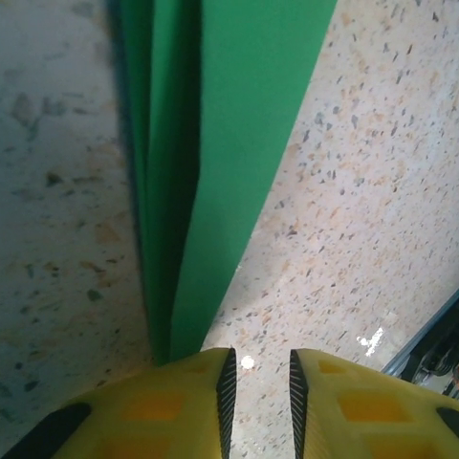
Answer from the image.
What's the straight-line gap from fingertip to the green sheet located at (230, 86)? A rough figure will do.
around 3 inches
